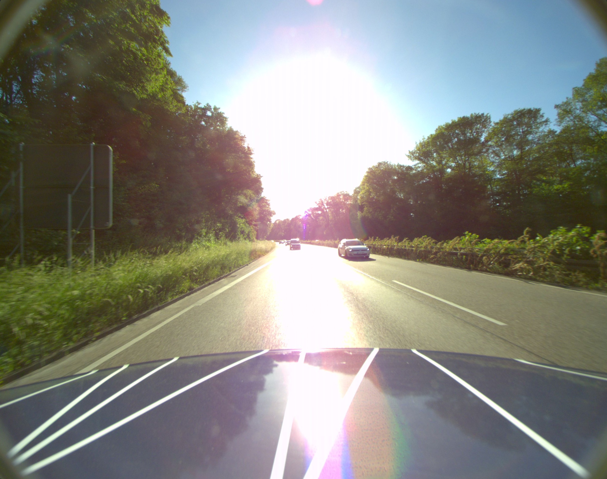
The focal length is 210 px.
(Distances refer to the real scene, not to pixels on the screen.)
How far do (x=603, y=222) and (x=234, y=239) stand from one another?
3980 cm

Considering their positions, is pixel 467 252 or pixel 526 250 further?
pixel 467 252

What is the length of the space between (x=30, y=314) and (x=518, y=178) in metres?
68.7

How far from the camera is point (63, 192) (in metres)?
5.30

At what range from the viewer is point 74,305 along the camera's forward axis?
11.3ft

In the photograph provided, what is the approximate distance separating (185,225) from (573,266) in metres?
18.4

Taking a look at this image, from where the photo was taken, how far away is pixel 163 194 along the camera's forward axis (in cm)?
1526

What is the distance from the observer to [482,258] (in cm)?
881

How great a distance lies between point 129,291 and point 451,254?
13023 mm

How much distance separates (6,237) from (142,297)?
362cm

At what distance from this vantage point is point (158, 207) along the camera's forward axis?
41.0 ft

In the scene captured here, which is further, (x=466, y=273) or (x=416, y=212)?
(x=416, y=212)

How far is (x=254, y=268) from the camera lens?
1311 centimetres

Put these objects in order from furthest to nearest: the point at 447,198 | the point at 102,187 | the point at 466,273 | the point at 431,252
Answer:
the point at 447,198
the point at 431,252
the point at 466,273
the point at 102,187

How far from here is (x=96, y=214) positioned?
210 inches

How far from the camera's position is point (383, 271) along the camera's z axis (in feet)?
34.4

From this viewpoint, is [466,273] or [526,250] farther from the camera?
[466,273]

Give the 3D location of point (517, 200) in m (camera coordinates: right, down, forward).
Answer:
(40.84, -7.90, 40.81)

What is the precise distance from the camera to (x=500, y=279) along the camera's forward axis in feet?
25.2

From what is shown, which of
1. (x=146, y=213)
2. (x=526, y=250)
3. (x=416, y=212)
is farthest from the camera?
(x=416, y=212)

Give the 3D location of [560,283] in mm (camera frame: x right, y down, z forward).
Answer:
(7609, 1230, 6334)

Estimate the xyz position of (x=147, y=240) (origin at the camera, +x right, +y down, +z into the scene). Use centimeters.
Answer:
(-698, -7, 948)

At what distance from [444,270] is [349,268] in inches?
176
